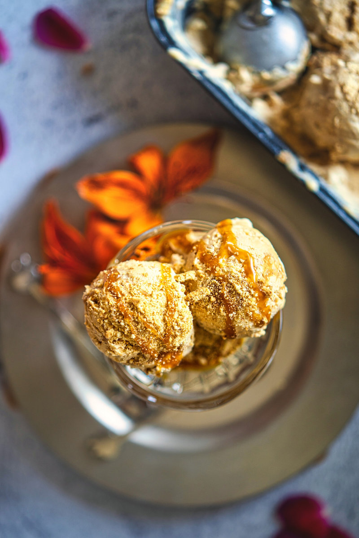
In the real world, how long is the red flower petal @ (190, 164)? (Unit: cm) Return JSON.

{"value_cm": 5.2}

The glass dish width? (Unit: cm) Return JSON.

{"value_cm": 9.3}

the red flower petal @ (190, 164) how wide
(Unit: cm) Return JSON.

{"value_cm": 2.7}

